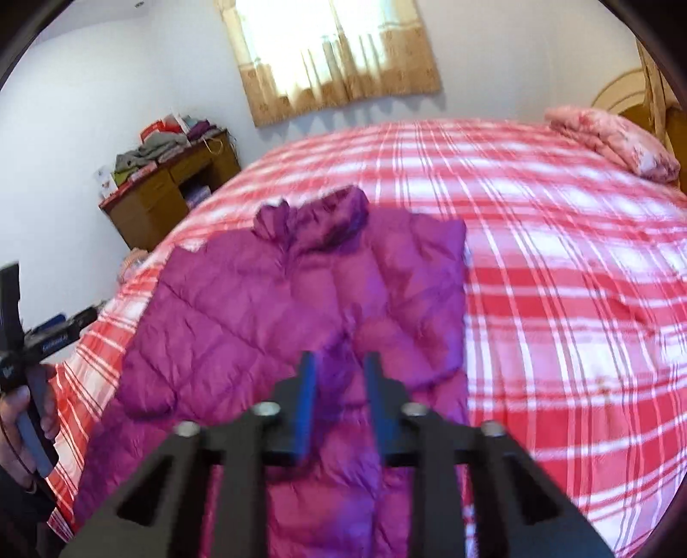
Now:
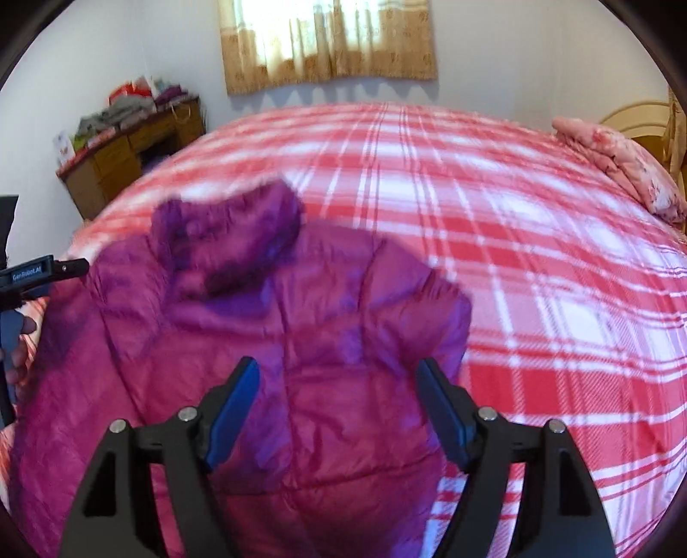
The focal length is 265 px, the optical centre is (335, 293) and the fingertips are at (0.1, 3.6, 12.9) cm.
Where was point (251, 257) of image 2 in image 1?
[335, 239]
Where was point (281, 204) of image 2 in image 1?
[358, 201]
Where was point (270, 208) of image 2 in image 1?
[350, 203]
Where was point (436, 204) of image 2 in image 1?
[448, 197]
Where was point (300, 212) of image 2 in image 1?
[369, 206]
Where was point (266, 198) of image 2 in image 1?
[345, 197]
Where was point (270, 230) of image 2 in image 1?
[349, 219]
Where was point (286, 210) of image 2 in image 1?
[360, 205]
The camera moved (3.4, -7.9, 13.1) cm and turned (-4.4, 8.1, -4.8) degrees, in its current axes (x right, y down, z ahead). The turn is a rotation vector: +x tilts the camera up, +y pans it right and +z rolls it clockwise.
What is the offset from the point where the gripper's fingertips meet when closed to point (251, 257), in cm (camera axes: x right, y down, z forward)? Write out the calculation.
Same point in image 1: (335, 239)
Lens distortion: too large to triangulate
Depth ≈ 17.2 cm
Right of the camera ≈ -5.7 cm
Down from the camera ≈ -2.4 cm
From the fingertips = (right, down, depth) - fingertips = (-5.7, -2.4, 17.2) - (0.1, 3.6, 12.9) = (-5.8, -6.0, 4.3) cm
Between the fingers? no
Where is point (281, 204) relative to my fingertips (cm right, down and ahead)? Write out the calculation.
Same point in image 1: (358, 201)
Lens distortion: too large to triangulate
Depth ≈ 18.1 cm
Right of the camera ≈ -3.9 cm
Down from the camera ≈ -6.5 cm
From the fingertips = (right, down, depth) - fingertips = (-3.9, -6.5, 18.1) - (0.1, 3.6, 12.9) = (-4.0, -10.1, 5.2) cm
Between the fingers? no
